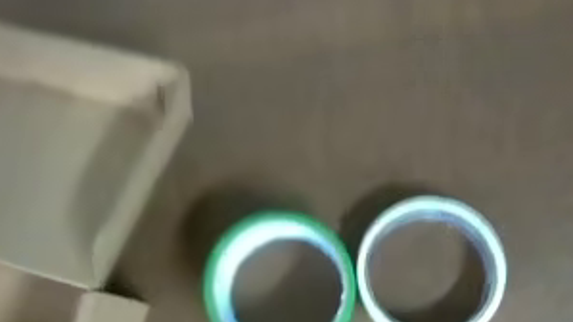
Query: Locate the white tape roll with one point. Answer in JSON.
Result: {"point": [432, 269]}
Query: What depth does the camera see pixel (x=48, y=110) at, in cm? Answer in JSON.
Result: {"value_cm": 39.4}
